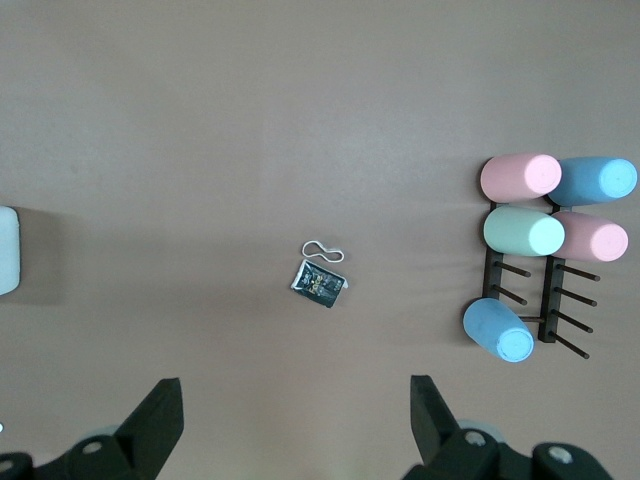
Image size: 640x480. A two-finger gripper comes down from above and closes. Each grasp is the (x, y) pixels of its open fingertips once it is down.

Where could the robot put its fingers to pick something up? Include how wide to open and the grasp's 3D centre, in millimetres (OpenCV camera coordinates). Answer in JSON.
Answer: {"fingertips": [[310, 302], [330, 263]], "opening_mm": 76, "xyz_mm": [-3, 69, 650]}

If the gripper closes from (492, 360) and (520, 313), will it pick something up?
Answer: Yes

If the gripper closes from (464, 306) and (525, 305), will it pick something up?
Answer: No

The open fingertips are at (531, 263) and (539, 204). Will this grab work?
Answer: Yes

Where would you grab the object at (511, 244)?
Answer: [[520, 261], [535, 204]]

